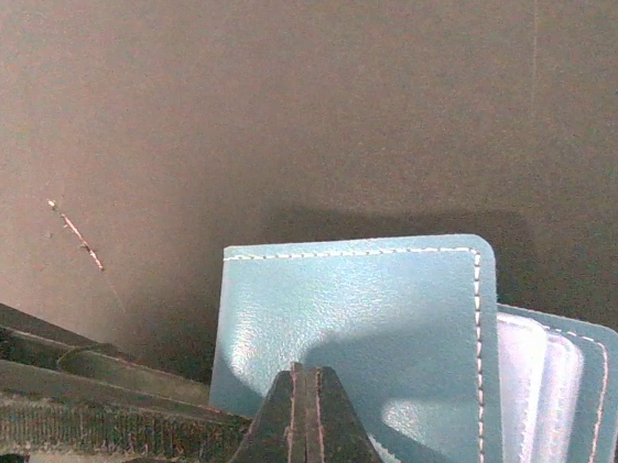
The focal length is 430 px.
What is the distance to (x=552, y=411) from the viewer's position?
0.262 feet

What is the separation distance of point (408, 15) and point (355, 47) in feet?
0.05

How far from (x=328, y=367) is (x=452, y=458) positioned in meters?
0.03

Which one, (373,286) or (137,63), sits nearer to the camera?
(373,286)

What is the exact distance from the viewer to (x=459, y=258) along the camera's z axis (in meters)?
0.09

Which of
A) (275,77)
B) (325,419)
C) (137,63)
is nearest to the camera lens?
(325,419)

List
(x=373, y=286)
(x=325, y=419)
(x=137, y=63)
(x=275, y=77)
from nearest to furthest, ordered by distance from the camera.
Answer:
(x=325, y=419) < (x=373, y=286) < (x=275, y=77) < (x=137, y=63)

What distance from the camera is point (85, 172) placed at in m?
0.16

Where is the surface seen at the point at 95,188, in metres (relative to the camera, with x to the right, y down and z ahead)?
(-0.078, -0.016, 0.154)

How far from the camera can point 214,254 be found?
0.13m

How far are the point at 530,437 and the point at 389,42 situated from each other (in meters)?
0.10

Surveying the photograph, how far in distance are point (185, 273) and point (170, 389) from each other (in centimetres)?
3.9

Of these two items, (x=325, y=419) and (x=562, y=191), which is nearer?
(x=325, y=419)

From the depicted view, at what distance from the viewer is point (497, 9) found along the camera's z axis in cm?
10.5

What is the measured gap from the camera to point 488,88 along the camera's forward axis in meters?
0.10

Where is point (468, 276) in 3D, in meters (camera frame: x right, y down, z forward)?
(0.031, 0.009, 0.086)

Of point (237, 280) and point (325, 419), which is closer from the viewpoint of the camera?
point (325, 419)

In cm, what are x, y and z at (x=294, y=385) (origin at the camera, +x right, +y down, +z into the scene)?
(-0.3, 3.1, 8.5)

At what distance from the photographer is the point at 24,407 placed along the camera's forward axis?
7.0 centimetres

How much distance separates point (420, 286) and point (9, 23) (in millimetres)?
216

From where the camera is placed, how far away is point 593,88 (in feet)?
0.31

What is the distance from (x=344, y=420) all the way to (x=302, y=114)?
8.3 cm

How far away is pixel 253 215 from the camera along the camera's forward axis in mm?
125
